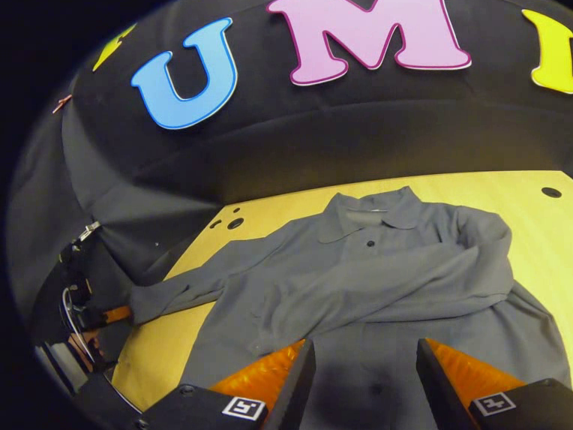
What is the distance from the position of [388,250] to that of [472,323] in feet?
0.644

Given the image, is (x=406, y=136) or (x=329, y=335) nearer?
(x=329, y=335)

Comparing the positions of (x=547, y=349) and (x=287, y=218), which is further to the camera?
(x=287, y=218)

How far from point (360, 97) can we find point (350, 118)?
0.190 ft

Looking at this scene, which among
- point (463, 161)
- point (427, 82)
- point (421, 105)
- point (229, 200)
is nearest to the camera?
point (427, 82)

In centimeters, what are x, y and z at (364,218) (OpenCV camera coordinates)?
(15.7, 0.6, 47.0)

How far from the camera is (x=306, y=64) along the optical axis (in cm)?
39.1

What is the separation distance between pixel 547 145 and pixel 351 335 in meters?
0.693

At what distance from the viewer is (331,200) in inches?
21.38

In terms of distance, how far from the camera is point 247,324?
0.336 m

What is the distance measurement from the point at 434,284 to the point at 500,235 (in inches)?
5.19

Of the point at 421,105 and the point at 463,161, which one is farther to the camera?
the point at 463,161

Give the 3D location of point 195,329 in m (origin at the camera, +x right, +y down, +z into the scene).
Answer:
(-0.190, 0.226, 0.387)

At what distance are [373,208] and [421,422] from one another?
0.441 m

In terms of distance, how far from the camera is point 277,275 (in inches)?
16.57

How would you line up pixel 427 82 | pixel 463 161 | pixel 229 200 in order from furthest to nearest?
pixel 229 200 > pixel 463 161 > pixel 427 82

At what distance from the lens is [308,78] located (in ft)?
1.363

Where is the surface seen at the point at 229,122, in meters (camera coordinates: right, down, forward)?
(-0.152, -0.251, 0.539)

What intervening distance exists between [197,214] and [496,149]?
0.896 metres

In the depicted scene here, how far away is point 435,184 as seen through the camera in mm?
487

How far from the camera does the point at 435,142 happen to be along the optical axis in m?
0.451

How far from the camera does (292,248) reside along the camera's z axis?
19.04 inches

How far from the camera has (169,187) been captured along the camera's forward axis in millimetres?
732
